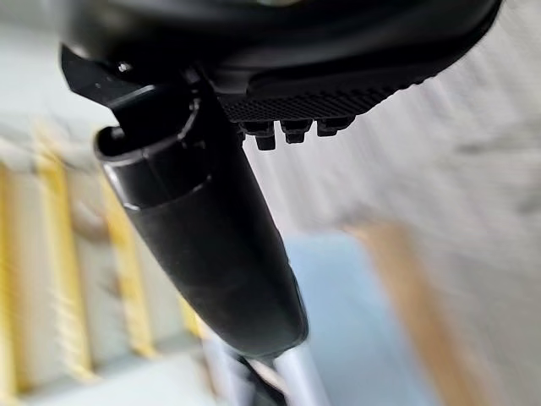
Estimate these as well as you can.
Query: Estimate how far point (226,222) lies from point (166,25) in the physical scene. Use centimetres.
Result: Estimated: 3.9 centimetres.
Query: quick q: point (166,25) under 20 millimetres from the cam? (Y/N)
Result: N
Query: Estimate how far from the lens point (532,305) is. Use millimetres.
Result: Around 473 millimetres.
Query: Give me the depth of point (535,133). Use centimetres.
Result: 45.2 centimetres from the camera.
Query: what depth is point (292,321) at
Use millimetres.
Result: About 87 millimetres.
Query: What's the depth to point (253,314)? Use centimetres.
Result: Its depth is about 7.8 centimetres.
